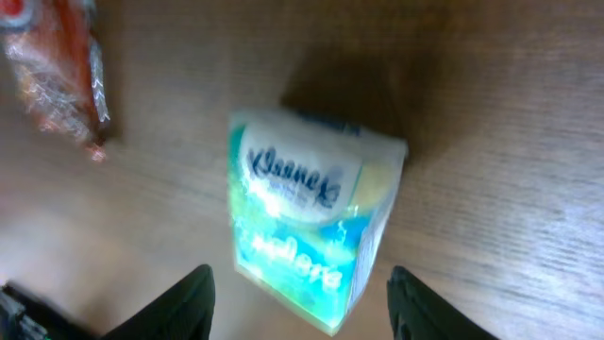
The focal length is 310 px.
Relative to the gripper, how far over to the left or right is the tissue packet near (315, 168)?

right by 0.5 centimetres

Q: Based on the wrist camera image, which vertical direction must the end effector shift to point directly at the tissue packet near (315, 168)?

up

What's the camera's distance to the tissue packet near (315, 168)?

8.2 centimetres

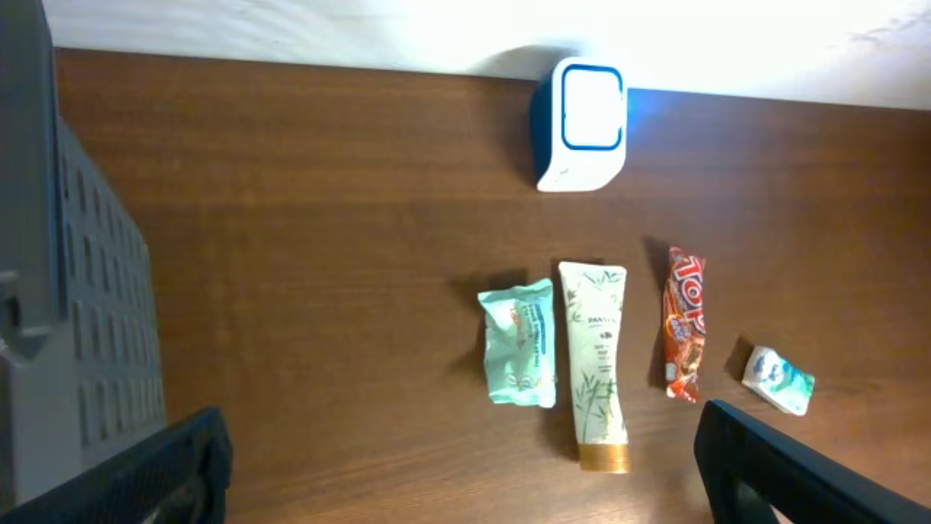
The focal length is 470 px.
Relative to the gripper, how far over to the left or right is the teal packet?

right by 5.0 centimetres

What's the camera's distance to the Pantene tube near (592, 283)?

51.3 centimetres

